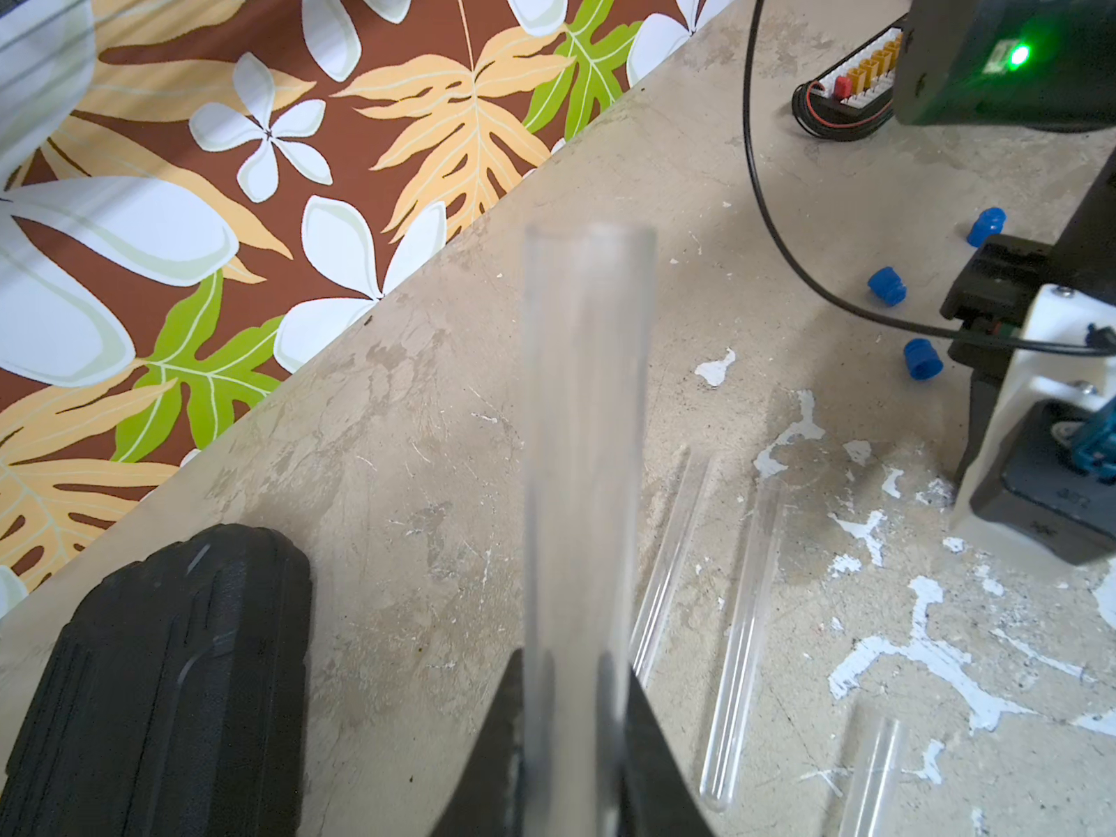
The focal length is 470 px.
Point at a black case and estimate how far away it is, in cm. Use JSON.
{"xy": [162, 730], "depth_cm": 23.4}
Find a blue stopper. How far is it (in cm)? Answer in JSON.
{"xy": [921, 356], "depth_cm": 27.4}
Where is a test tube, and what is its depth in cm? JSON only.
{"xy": [762, 536], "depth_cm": 26.2}
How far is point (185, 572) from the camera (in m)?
0.28
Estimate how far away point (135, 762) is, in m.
0.23
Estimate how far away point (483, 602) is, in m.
0.29
